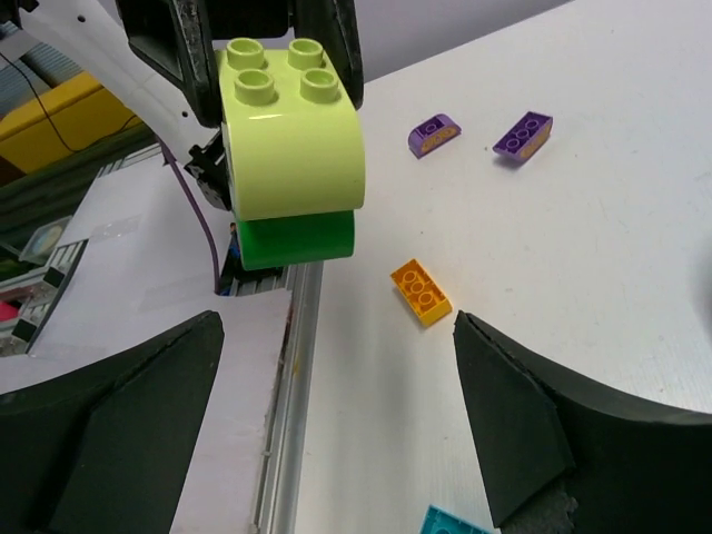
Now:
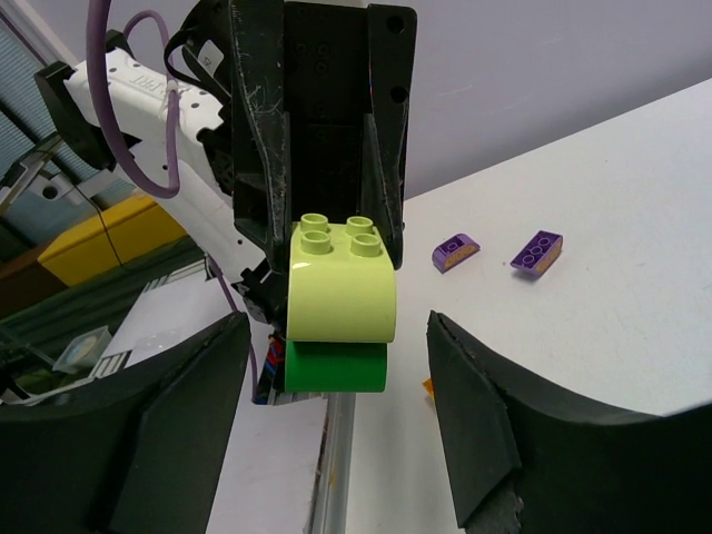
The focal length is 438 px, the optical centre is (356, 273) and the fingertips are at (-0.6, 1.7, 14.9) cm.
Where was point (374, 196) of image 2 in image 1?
[319, 5]
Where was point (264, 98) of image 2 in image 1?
out of view
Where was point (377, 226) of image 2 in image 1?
[329, 53]
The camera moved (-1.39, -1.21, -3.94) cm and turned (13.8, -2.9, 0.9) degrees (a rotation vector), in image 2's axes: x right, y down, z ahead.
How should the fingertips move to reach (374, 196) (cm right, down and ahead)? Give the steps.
In image 1: (319, 5)
Lens distortion: small
Corrected for the turn = (319, 5) rotated by (-13.8, 2.9, -0.9) degrees = (341, 134)
Shift in y = 134 - 196 = -62 px
Pixels from centre = 134 - 273 = -139 px
Depth = (focal length * move down - pixels from centre * move ahead) / shift = (438 * (-1.21) - (-139) * (-3.94)) / (-62) = (-529.98 - 547.66) / (-62) = -1077.64 / (-62) = 17.4 cm
Right of the camera = (x - centre x) * depth / focal length = (374 - 356) * 17.4 / 438 = 0.7 cm
Down from the camera = (y - centre y) * depth / focal length = (196 - 273) * 17.4 / 438 = -3.1 cm
From the fingertips = (right, down, depth) - fingertips = (0.7, -3.1, 17.4) - (-0.6, 1.7, 14.9) = (1.3, -4.8, 2.5) cm
Between the fingers? no
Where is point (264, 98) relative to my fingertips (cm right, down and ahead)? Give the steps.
In image 1: out of view, so can't triangulate
Depth: about 17.2 cm
Right of the camera = (x - centre x) * depth / focal length = (264 - 356) * 17.2 / 438 = -3.6 cm
Down from the camera = (y - centre y) * depth / focal length = (98 - 273) * 17.2 / 438 = -6.9 cm
From the fingertips = (right, down, depth) - fingertips = (-3.6, -6.9, 17.2) - (-0.6, 1.7, 14.9) = (-3.0, -8.6, 2.3) cm
Between the fingers? no
